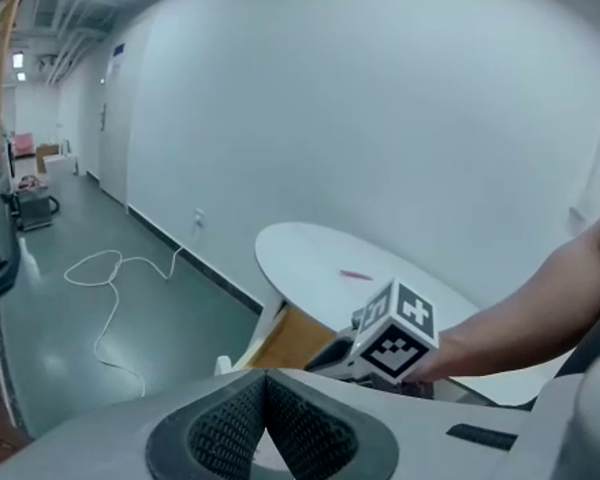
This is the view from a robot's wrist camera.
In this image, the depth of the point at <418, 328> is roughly 17.8 cm.
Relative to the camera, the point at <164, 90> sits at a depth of 120.5 cm.
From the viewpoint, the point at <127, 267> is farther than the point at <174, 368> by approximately 40.5 cm.
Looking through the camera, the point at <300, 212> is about 100.1 cm away.
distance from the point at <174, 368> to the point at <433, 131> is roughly 147.2 cm
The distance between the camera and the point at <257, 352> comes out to 39.3 cm.
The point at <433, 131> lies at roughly 70.2 cm from the camera.
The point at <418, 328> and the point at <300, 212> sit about 85.8 cm from each other.
